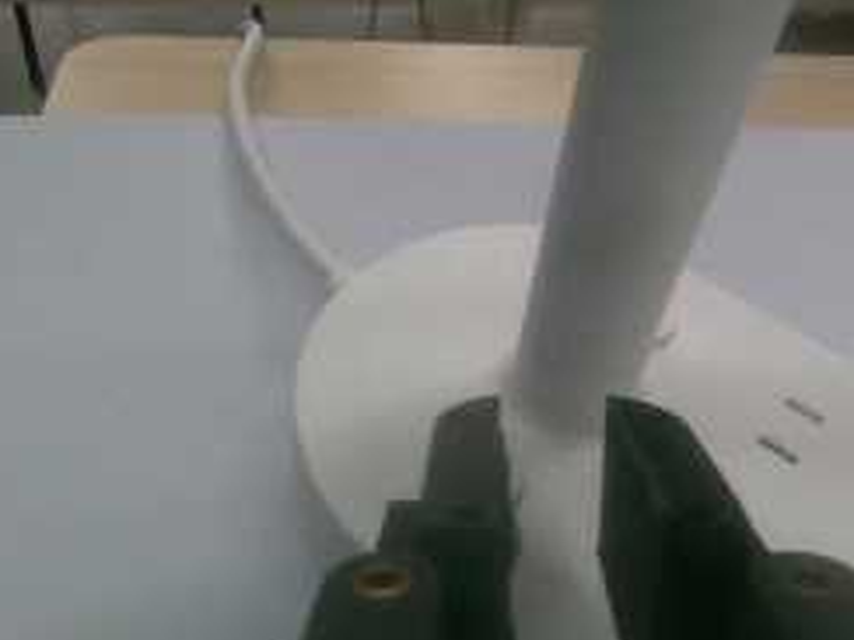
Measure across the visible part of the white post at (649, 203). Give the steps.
Physical size ≈ 2.0 cm
Endpoints: (562, 168), (698, 223)
Apparent size = sqrt((698 - 562)^2 + (223 - 168)^2) = 147 px
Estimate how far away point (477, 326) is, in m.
0.151
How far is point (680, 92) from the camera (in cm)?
8.9
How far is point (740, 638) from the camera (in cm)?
7.2
